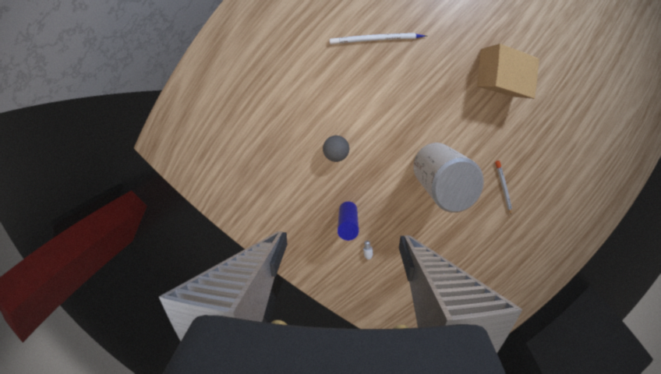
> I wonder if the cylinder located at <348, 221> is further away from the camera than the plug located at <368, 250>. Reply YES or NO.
NO
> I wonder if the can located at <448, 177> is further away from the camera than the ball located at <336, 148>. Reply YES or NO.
NO
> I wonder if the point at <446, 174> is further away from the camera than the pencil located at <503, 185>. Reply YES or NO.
NO
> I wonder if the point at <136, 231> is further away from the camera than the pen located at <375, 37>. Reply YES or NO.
YES
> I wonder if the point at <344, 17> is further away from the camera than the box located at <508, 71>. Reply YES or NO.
YES
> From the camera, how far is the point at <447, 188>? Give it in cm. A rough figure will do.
31 cm
